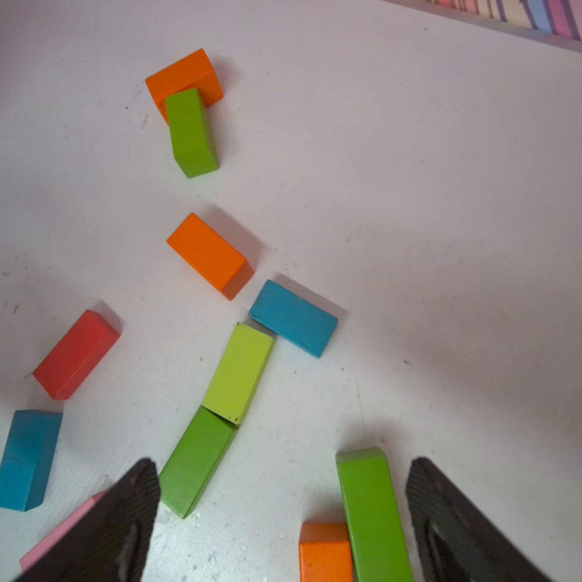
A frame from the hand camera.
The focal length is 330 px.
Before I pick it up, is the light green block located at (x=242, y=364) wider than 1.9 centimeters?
yes
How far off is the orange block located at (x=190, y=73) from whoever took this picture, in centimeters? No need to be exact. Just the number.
29
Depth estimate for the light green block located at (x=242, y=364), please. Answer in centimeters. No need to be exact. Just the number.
23
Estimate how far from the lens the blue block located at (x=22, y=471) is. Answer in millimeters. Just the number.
230
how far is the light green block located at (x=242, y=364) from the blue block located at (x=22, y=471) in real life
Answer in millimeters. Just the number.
170
